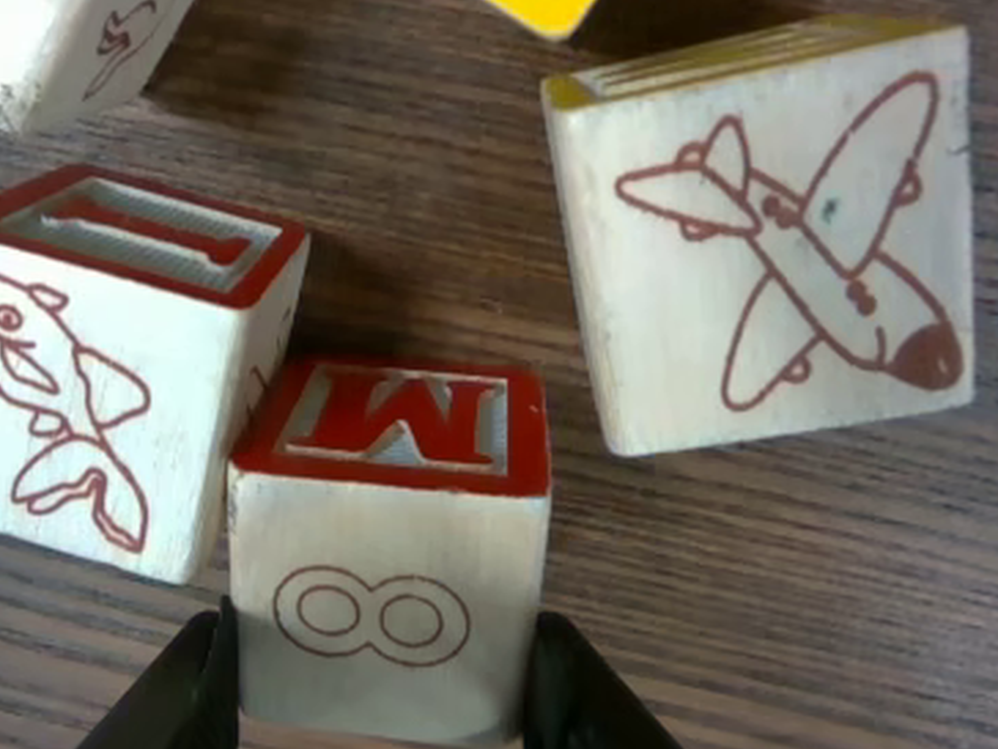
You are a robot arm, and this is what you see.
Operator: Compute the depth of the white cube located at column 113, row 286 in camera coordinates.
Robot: 7.6 centimeters from the camera.
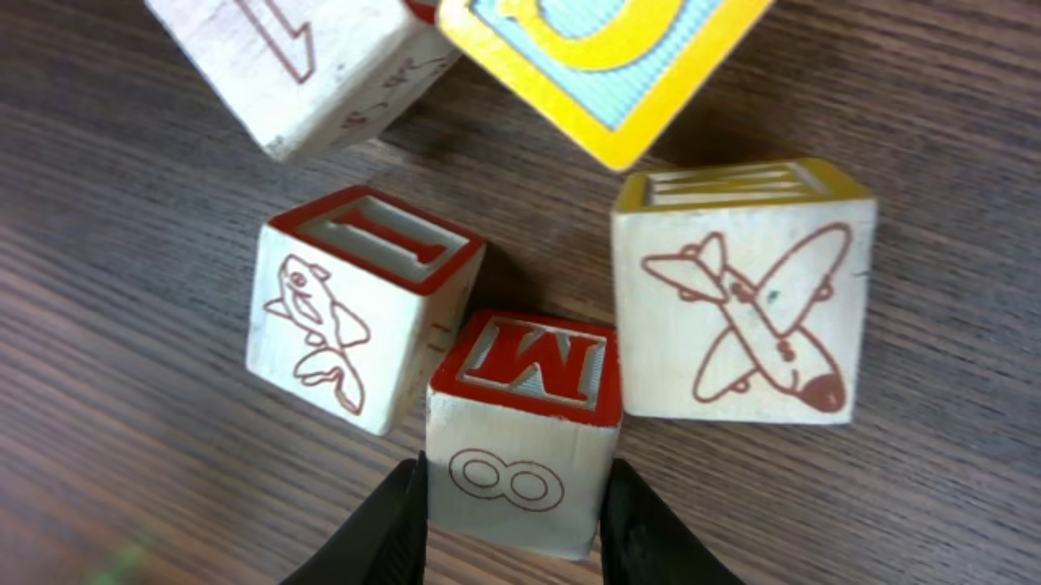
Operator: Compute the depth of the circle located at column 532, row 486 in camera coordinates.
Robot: 8.6 centimeters from the camera.
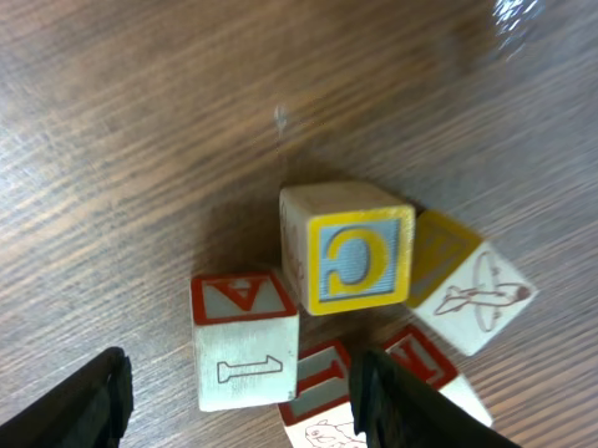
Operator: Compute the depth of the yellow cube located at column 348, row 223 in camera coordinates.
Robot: 10.3 centimeters from the camera.
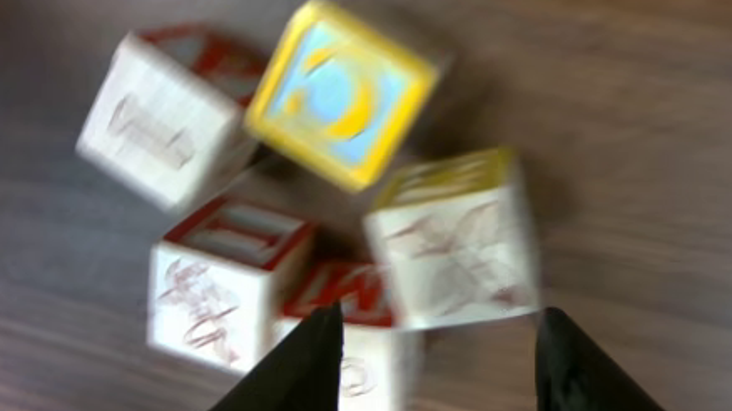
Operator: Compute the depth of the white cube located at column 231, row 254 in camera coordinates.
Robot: 12.6 centimeters from the camera.
